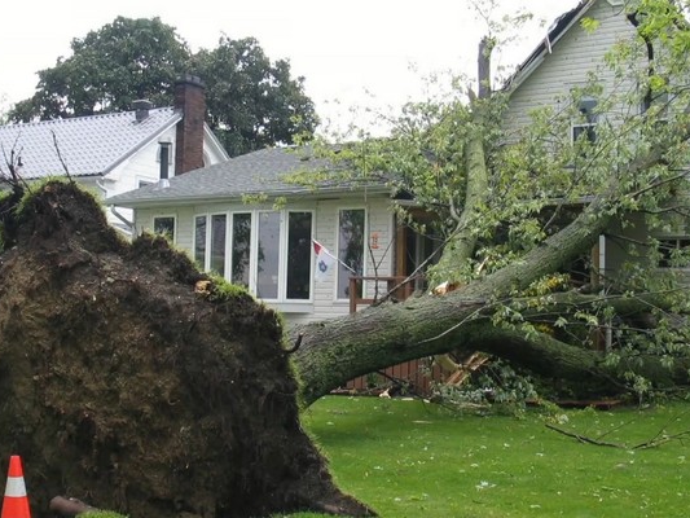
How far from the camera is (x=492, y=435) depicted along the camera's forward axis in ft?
32.4

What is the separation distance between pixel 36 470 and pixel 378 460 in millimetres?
3847

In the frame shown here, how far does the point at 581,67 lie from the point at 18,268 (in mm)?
13954

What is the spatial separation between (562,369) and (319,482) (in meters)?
6.34

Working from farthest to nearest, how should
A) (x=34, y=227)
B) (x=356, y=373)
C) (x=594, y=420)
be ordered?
1. (x=594, y=420)
2. (x=356, y=373)
3. (x=34, y=227)

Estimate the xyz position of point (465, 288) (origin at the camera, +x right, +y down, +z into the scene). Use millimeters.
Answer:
(1358, 329, 9831)

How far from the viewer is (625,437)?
9.76 meters

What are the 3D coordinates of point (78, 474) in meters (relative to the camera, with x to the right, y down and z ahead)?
(-1.59, 1.29, 5.23)

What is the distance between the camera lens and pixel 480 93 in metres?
14.7

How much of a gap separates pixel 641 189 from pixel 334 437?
464 cm

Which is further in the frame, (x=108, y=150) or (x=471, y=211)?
(x=108, y=150)

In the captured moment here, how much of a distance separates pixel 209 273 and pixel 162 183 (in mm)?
14222

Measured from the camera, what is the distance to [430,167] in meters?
12.9

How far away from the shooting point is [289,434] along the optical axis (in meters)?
5.80

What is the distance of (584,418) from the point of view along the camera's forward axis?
11034 millimetres

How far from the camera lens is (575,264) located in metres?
16.1

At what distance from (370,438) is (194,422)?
4619mm

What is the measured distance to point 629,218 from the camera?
1565 centimetres

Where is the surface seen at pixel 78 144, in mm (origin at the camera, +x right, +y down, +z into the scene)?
(-8899, -3823, 29212)

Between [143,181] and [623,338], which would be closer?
[623,338]

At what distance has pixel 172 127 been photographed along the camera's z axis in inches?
1141

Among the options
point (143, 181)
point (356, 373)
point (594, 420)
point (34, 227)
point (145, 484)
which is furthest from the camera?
point (143, 181)

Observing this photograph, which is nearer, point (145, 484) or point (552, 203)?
point (145, 484)
